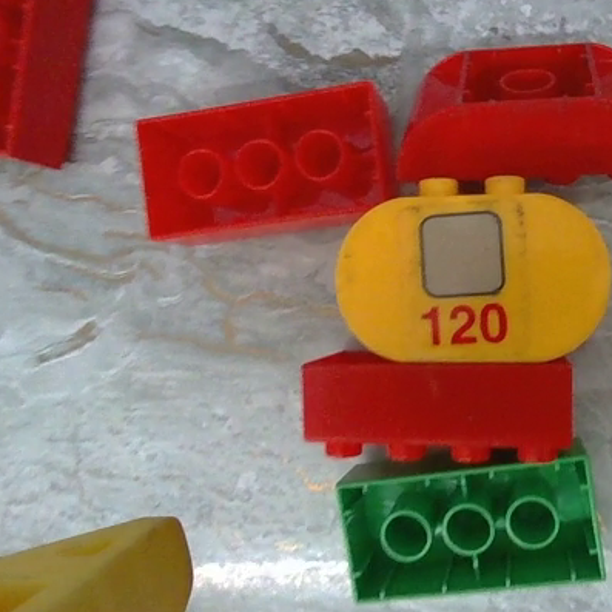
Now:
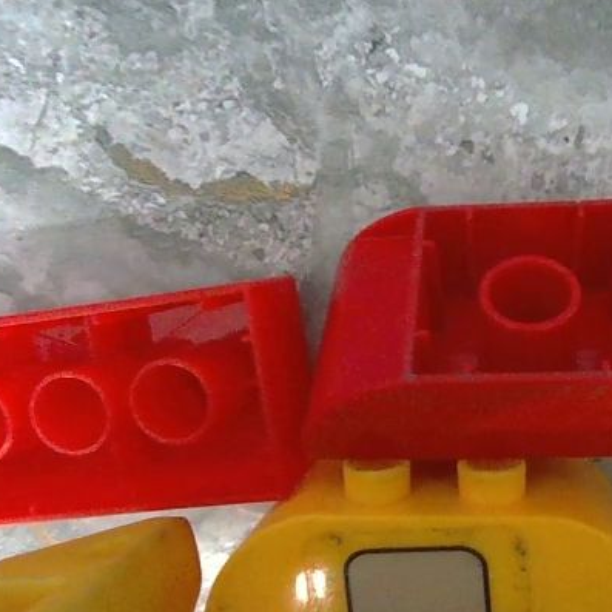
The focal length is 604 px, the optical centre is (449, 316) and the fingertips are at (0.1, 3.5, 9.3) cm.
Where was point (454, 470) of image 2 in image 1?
[483, 185]
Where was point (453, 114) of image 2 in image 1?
[486, 12]
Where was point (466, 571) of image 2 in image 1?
[489, 226]
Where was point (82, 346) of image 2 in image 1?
[268, 125]
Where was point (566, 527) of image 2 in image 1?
[546, 198]
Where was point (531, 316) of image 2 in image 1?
[527, 88]
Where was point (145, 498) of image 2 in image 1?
[300, 215]
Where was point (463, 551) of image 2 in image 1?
[487, 214]
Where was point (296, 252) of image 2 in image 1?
[388, 97]
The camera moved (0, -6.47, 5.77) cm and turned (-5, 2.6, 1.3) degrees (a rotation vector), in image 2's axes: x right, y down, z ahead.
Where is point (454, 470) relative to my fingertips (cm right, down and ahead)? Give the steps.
Same point in image 1: (483, 185)
Lens distortion: small
With the camera's turn undone = (483, 185) rotated by (5, -2.6, -1.3) degrees = (452, 128)
Parallax in y = 128 - 470 = -342 px
Pixels from centre = 128 - 316 = -188 px
Depth = (focal length · move down - pixels from centre · move ahead) / parallax = (604 · (-6.47) - (-188) · 5.77) / (-342) = (-3907.88 - (-1084.76)) / (-342) = -2823.12 / (-342) = 8.3 cm
Right of the camera = (x - centre x) · depth / focal length = (454 - 449) · 8.3 / 604 = 0.1 cm
Down from the camera = (y - centre y) · depth / focal length = (470 - 316) · 8.3 / 604 = 2.1 cm
Offset = (right, down, depth) - fingertips = (0.1, 2.1, 8.3) - (0.1, 3.5, 9.3) = (0.0, -1.4, -1.0) cm
Would the fingertips close on that exact spot? maybe
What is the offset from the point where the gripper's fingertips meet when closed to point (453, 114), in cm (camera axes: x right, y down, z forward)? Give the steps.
Same point in image 1: (486, 12)
Lens distortion: small
With the camera's turn undone = (486, 12) rotated by (5, -2.6, -1.3) degrees = (452, -57)
Parallax in y = -57 - 114 = -171 px
Pixels from centre = -57 - 316 = -373 px
Depth = (focal length · move down - pixels from centre · move ahead) / parallax = (604 · (-6.47) - (-373) · 5.77) / (-171) = (-3907.88 - (-2152.21)) / (-171) = -1755.67 / (-171) = 10.3 cm
Right of the camera = (x - centre x) · depth / focal length = (453 - 449) · 10.3 / 604 = 0.1 cm
Down from the camera = (y - centre y) · depth / focal length = (114 - 316) · 10.3 / 604 = -3.4 cm
Offset = (right, down, depth) - fingertips = (0.1, -3.4, 10.3) - (0.1, 3.5, 9.3) = (0.0, -6.9, 1.0) cm
Would the fingertips close on that exact spot? no
